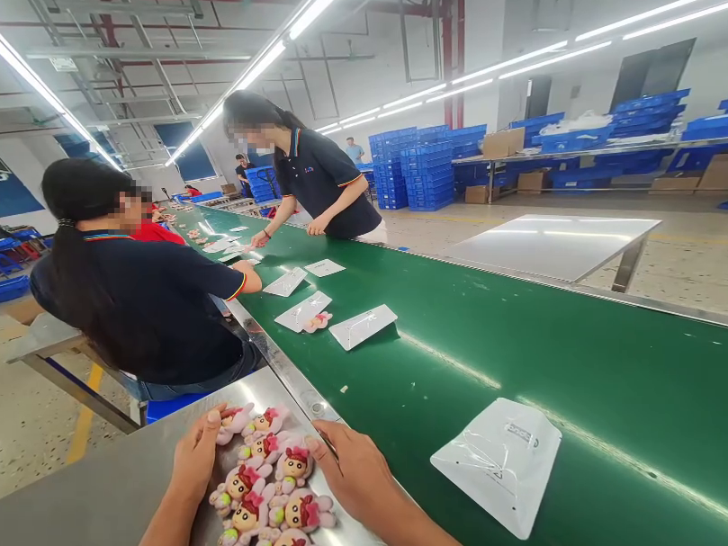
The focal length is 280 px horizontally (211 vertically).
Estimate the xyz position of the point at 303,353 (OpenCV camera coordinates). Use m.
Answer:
(-0.129, 0.223, 0.587)

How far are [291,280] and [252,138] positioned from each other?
2.398 ft

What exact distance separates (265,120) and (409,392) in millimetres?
1183

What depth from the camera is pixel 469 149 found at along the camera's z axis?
3.889 meters

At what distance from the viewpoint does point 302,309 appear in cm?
71.5

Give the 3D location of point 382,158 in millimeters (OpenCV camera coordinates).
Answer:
(229, -2013, 3726)

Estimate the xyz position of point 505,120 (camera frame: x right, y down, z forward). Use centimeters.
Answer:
(246.4, -362.2, 530.3)

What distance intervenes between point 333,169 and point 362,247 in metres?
0.453

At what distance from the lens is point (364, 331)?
0.610 metres

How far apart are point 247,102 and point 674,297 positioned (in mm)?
2498

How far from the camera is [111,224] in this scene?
0.592m

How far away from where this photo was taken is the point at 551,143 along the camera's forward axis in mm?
3022

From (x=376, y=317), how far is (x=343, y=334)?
0.286 ft

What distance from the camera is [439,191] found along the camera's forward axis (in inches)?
154.16

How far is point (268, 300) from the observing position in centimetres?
82.3

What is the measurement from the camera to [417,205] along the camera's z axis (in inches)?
158.45

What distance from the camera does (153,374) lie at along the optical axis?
2.244 ft

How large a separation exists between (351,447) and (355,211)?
1057mm
